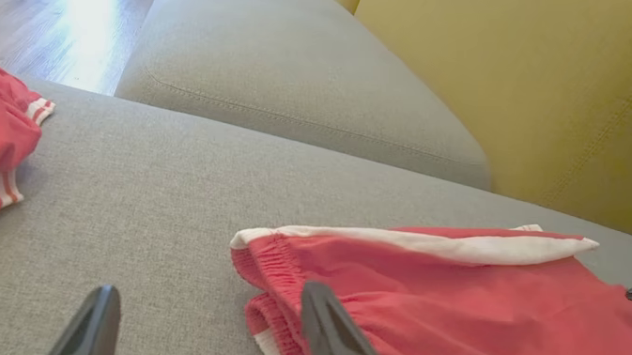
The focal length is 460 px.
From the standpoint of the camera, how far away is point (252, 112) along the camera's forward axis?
61.5 cm

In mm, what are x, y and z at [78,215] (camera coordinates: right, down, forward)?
(-131, 19, 237)

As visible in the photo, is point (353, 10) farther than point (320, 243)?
Yes

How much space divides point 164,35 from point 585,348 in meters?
0.650

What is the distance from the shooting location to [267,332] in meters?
0.210

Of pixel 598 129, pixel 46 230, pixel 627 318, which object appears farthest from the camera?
pixel 598 129

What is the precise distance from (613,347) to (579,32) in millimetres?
588

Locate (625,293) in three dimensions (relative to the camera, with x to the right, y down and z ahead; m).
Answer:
(0.200, 0.078, 0.337)

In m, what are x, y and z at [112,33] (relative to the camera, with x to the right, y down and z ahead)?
(-0.763, -0.553, 1.722)

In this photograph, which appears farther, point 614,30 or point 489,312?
point 614,30

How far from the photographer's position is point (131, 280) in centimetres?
21.2

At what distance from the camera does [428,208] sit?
40.6cm

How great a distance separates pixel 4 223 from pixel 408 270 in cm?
21.8

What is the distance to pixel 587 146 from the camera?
70.8 centimetres

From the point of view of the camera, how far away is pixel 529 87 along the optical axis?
812mm

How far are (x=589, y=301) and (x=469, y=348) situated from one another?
17.1 centimetres

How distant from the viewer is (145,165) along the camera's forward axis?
30.6 centimetres

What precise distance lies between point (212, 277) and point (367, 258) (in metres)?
0.080

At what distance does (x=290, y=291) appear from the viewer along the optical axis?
0.197 meters

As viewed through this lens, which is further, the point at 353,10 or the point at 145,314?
the point at 353,10

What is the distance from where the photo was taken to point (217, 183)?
0.318m

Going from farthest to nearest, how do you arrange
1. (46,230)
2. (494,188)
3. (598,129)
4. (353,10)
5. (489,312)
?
(353,10) > (494,188) > (598,129) > (489,312) > (46,230)

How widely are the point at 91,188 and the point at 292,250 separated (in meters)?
0.137
